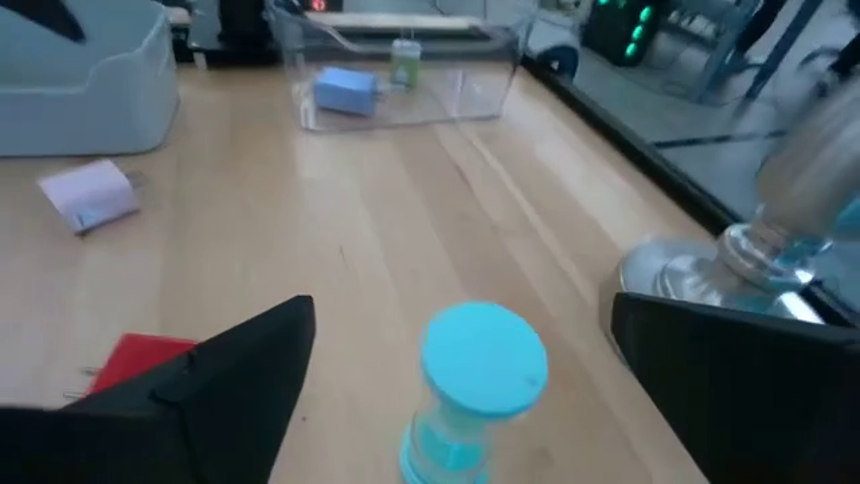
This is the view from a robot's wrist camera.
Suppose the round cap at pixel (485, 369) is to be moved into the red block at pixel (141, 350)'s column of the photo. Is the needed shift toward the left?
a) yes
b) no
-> a
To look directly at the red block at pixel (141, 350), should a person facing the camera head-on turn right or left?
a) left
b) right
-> b
